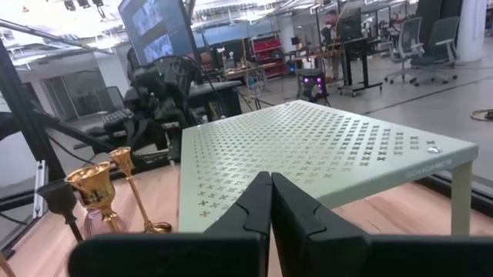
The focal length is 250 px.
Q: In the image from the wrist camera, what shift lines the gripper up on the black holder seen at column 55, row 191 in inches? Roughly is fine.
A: left 8, down 3
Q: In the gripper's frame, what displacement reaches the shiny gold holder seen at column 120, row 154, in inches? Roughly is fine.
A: left 8, down 4, forward 9
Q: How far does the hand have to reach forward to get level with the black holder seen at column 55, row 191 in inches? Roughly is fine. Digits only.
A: 5
